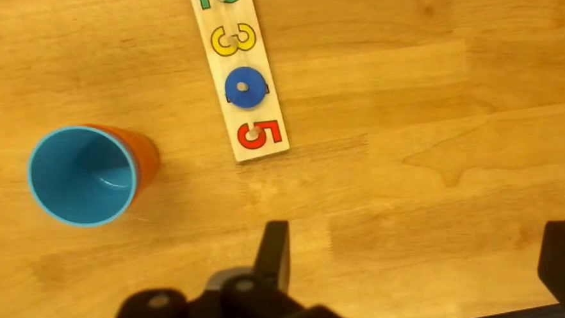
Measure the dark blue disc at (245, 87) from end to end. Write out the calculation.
Actual size ≈ 3.9 cm
Edges: (227, 78), (264, 97)
Size in the image = √((264 − 227)² + (97 − 78)²) = 42 px
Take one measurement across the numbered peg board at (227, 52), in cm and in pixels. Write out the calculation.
Actual size ≈ 5.4 cm
Edges: (207, 58), (263, 43)
Size in the image = √((263 − 207)² + (58 − 43)²) = 58 px
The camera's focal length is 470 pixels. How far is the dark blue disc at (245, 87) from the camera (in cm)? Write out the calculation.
Distance = focal length × actual size ÷ size in the image = 470 × 3.9 ÷ 42 = 43.6 cm
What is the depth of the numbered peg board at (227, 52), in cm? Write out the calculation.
Distance = focal length × actual size ÷ size in the image = 470 × 5.4 ÷ 58 = 43.8 cm
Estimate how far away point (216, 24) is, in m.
0.437
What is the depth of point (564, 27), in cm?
47.1
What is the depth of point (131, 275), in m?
0.476
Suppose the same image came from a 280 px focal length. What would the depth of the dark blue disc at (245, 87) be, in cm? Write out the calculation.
Distance = focal length × actual size ÷ size in the image = 280 × 3.9 ÷ 42 = 26.0 cm
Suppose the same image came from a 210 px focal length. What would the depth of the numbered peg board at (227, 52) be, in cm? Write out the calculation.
Distance = focal length × actual size ÷ size in the image = 210 × 5.4 ÷ 58 = 19.6 cm
